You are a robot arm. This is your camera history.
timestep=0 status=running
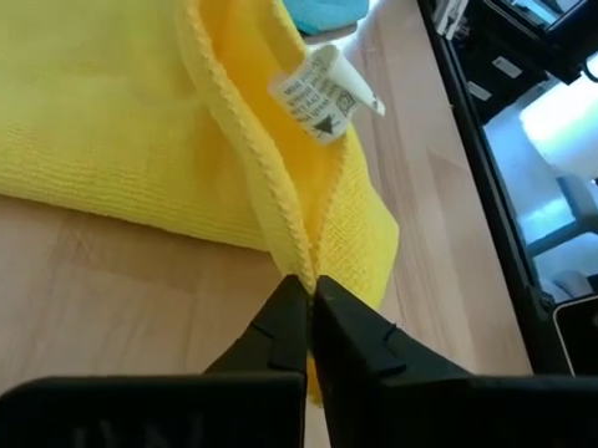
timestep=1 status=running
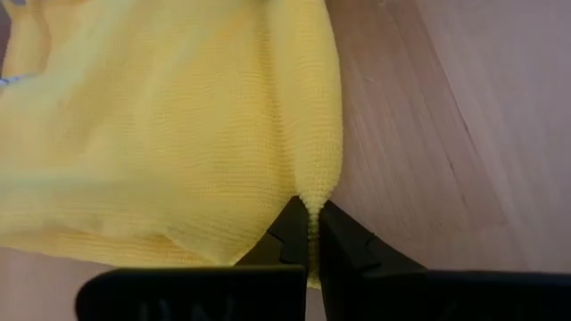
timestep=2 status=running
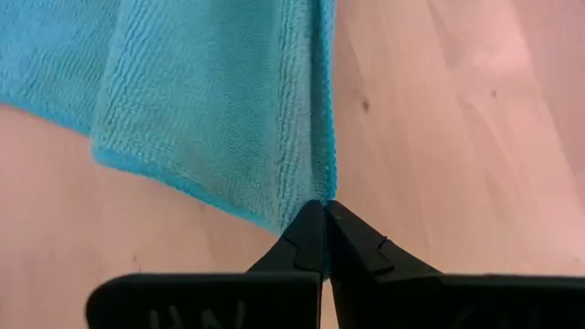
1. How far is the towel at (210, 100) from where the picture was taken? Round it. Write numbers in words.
fourteen centimetres
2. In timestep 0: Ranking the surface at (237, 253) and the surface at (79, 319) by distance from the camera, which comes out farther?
the surface at (237, 253)
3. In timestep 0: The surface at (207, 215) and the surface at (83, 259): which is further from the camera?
the surface at (207, 215)
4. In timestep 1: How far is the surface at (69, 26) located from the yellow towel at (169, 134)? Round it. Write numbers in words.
ten centimetres
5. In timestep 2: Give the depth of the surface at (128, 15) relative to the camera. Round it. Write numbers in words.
thirteen centimetres
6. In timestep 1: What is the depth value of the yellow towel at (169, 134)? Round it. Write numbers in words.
thirteen centimetres
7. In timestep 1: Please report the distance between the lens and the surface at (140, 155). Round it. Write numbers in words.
thirteen centimetres
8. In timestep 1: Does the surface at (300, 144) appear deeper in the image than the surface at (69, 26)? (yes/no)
no
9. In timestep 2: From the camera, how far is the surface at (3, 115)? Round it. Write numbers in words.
thirteen centimetres
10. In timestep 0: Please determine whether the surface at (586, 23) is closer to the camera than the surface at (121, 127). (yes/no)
no
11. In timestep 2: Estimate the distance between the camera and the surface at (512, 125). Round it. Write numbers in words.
fifteen centimetres
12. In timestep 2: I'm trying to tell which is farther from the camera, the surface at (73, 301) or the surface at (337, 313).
the surface at (73, 301)
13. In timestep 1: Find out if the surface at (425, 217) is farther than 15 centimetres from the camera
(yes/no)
no
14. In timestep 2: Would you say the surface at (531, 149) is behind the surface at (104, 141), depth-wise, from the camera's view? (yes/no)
yes
